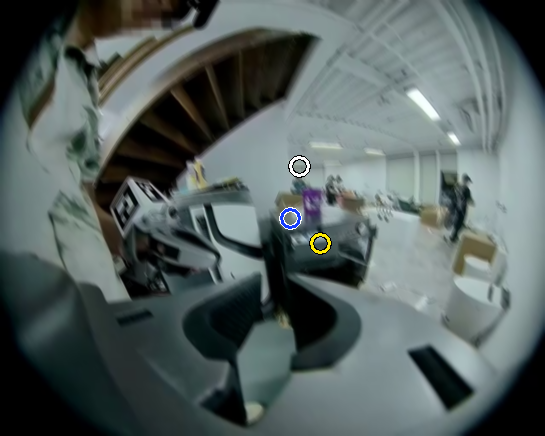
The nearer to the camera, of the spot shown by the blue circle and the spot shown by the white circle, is the spot shown by the blue circle.
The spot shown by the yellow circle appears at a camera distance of 0.525 meters.
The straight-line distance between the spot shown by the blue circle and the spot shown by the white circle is 5.587 meters.
